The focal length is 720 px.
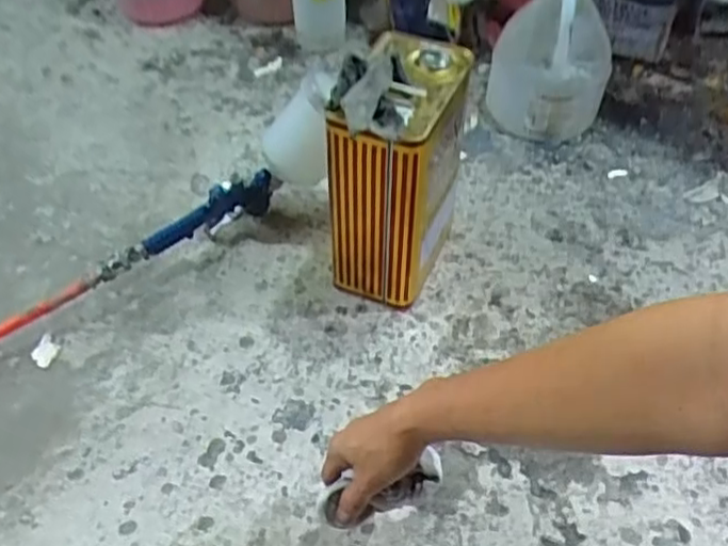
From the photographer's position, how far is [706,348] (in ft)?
1.090

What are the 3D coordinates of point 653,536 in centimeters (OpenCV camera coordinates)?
(26.8, 24.4, 64.7)

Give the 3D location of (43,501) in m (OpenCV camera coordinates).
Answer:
(-0.299, 0.213, 0.684)

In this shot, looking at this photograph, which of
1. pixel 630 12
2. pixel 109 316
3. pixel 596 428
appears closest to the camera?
pixel 596 428

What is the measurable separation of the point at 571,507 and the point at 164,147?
71.0 cm

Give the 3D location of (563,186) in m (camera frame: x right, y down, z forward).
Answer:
(0.267, -0.116, 0.944)

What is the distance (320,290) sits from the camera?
846 millimetres

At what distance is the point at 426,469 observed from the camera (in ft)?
1.862

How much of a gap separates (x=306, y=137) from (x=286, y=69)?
316 millimetres

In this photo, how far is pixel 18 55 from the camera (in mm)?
1222

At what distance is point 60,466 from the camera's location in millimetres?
706

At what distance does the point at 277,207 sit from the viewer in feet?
3.072

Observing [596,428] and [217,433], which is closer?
[596,428]

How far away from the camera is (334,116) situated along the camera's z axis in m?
0.660

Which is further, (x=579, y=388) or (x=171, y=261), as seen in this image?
(x=171, y=261)

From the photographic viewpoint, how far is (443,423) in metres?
0.479

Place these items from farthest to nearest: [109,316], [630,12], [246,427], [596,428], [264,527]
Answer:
[630,12], [109,316], [246,427], [264,527], [596,428]

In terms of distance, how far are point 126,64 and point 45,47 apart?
170 mm

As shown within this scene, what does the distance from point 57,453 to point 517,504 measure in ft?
1.473

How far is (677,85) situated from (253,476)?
2.751ft

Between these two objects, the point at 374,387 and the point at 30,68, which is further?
the point at 30,68

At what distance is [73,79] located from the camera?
1128 millimetres

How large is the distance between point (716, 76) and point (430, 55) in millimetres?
585
